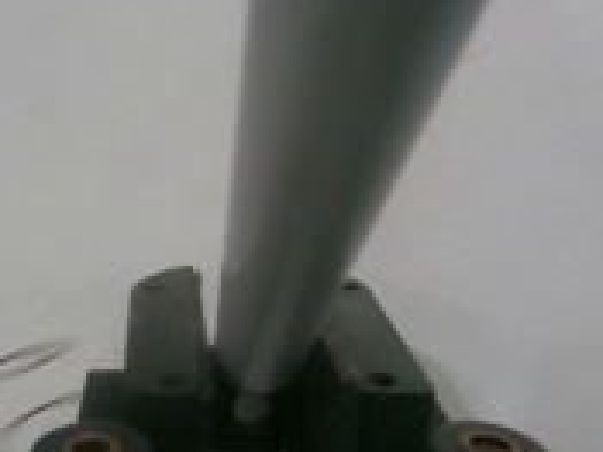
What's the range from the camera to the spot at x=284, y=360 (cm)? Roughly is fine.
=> 8 centimeters
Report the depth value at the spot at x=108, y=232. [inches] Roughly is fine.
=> 6 inches
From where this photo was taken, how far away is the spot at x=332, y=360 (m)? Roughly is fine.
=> 0.08 meters
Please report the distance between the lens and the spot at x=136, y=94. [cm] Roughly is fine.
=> 16 centimeters
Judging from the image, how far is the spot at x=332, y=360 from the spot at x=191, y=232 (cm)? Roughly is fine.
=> 6 centimeters
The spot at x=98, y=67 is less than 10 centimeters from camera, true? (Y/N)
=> N
